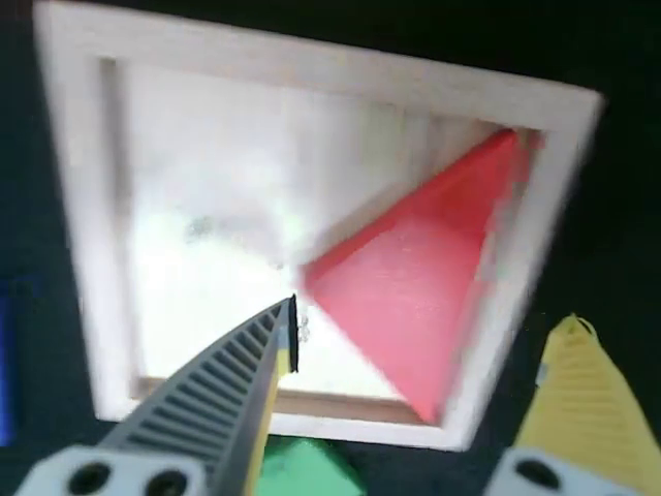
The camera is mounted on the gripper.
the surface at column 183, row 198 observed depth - 12 centimeters
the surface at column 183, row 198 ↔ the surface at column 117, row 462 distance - 7 centimeters
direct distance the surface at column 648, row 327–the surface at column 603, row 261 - 3 centimeters
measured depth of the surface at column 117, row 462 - 7 centimeters
